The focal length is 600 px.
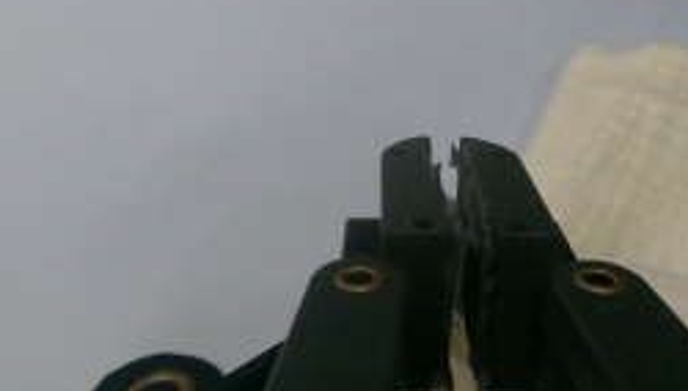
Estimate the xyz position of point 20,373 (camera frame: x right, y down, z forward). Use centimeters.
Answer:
(-8.7, 4.8, 17.0)

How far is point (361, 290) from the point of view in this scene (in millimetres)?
77

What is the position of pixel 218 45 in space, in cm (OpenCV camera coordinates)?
(-4.8, -5.8, 23.9)

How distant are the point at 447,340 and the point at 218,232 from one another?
11.6cm

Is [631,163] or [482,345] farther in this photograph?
[631,163]

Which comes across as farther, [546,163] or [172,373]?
[546,163]

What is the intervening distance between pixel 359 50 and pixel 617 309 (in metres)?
0.18

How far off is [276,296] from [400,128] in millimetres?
74

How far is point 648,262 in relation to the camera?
6.72 inches

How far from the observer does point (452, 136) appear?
8.10 inches

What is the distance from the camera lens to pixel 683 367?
5.9 cm

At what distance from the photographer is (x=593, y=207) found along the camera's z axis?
18.4 centimetres

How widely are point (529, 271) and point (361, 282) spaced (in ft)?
0.08

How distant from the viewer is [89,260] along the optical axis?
18.9cm

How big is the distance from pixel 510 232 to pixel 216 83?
0.17 m

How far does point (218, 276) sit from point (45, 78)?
0.374 feet

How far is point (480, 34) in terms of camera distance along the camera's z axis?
23.2 cm

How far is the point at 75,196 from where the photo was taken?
20.2cm

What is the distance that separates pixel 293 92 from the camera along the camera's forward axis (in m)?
0.22

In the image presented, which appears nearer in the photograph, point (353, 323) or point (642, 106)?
point (353, 323)

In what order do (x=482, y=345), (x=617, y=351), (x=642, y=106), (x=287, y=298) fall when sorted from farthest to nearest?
(x=642, y=106) → (x=287, y=298) → (x=482, y=345) → (x=617, y=351)

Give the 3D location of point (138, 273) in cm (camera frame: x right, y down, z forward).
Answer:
(-6.1, 2.4, 18.4)

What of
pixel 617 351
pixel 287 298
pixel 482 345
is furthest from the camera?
pixel 287 298
